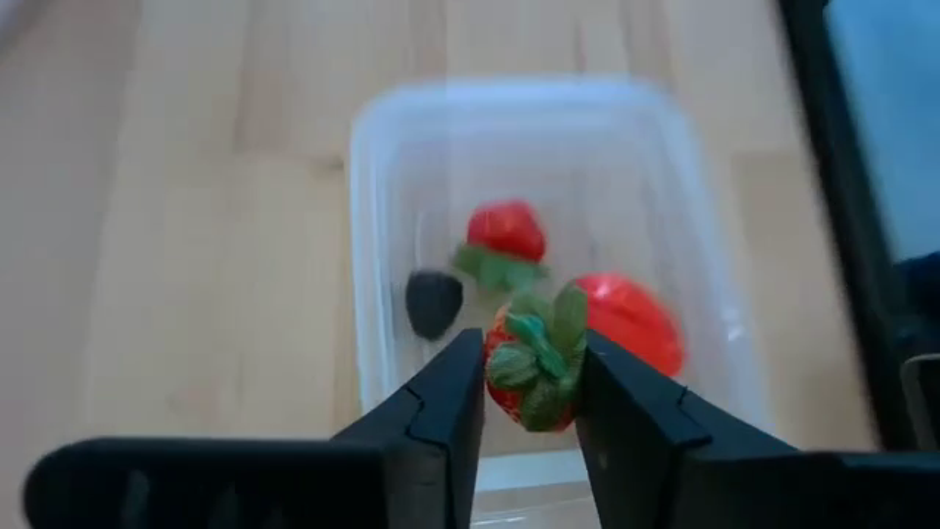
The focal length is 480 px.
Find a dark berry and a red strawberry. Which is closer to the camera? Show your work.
Dark berry: at (434, 300), depth ≈ 18.7 cm
Red strawberry: at (530, 378), depth ≈ 9.1 cm
Comparison: 9.1 < 18.7
Closer: red strawberry
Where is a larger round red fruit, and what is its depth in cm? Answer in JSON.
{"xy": [633, 324], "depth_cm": 16.1}
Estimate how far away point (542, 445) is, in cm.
20.0
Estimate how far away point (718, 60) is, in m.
0.260
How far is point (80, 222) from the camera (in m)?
0.194
